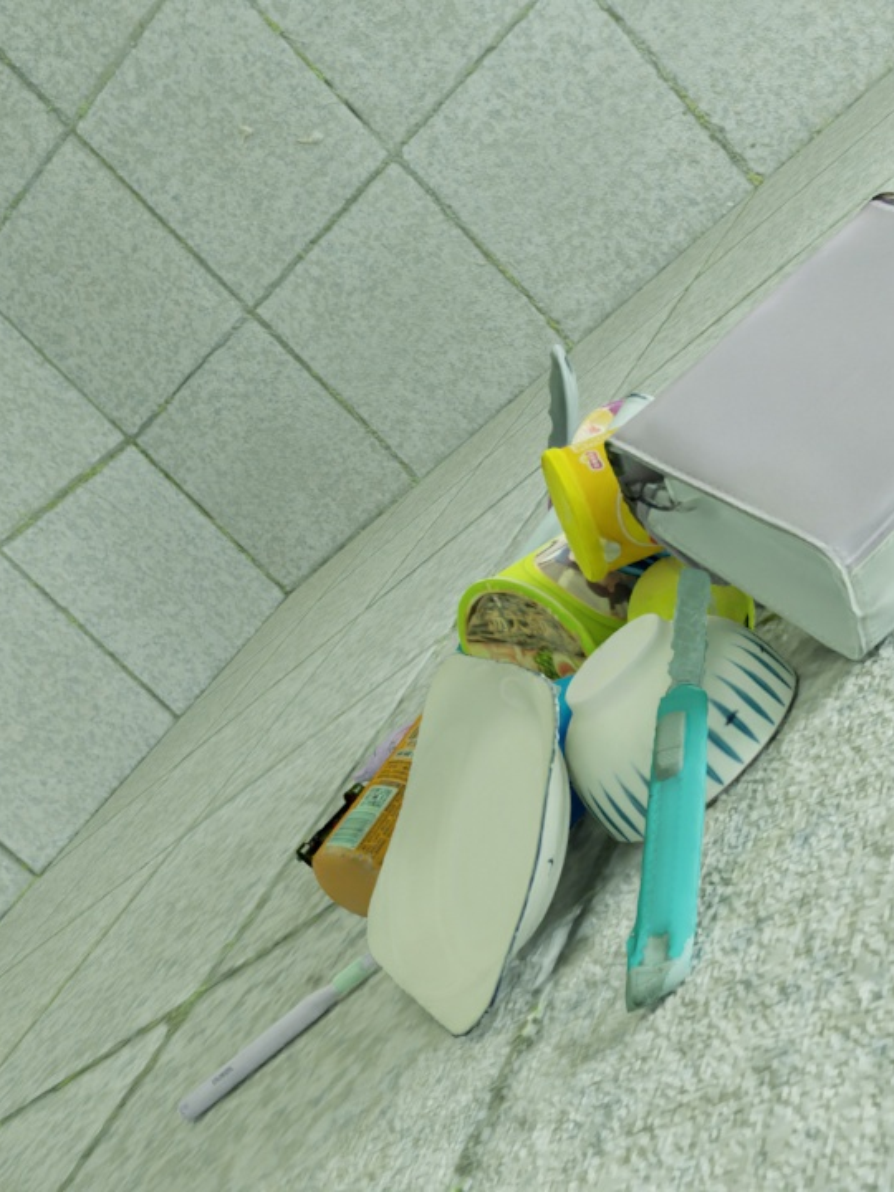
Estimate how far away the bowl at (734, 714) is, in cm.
70.6
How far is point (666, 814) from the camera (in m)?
0.614
